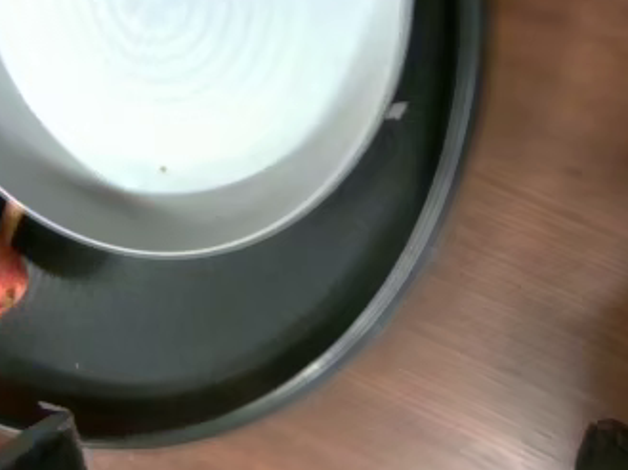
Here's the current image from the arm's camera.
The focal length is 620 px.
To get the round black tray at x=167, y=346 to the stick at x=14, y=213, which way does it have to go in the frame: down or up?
Up
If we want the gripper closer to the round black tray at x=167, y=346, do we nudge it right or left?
Left
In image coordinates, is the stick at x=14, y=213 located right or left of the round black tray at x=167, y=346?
Left
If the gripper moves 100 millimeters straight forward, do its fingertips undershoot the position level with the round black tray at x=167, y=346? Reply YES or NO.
YES
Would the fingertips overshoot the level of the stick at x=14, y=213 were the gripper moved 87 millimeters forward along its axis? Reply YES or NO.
NO
